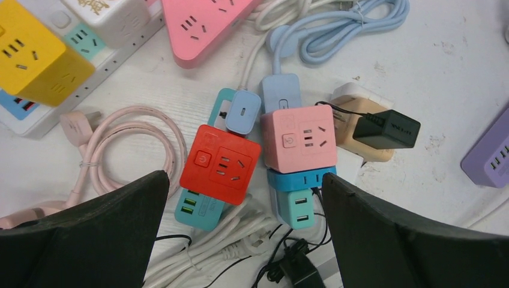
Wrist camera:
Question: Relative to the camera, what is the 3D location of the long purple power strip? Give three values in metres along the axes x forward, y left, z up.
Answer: (0.349, -0.316, -0.022)

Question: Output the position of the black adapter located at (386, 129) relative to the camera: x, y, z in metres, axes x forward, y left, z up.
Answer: (0.225, -0.116, 0.016)

